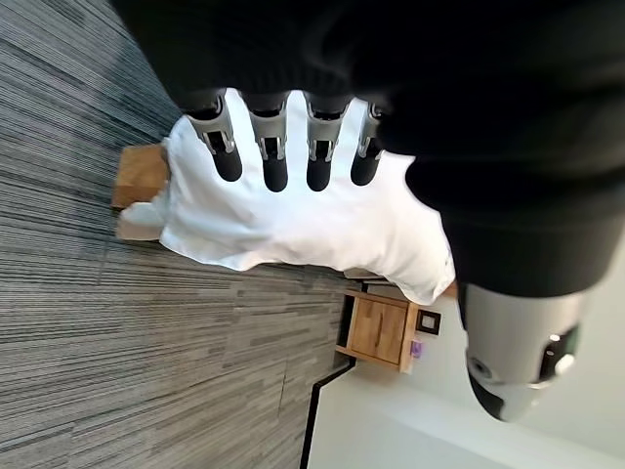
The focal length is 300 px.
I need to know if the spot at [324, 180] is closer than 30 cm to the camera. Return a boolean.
True

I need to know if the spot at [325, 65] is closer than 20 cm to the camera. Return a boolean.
True

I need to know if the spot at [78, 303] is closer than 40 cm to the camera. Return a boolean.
False

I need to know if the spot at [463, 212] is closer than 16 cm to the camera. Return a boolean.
True

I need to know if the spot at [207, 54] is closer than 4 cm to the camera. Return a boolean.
False

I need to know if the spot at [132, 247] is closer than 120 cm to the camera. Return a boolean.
True

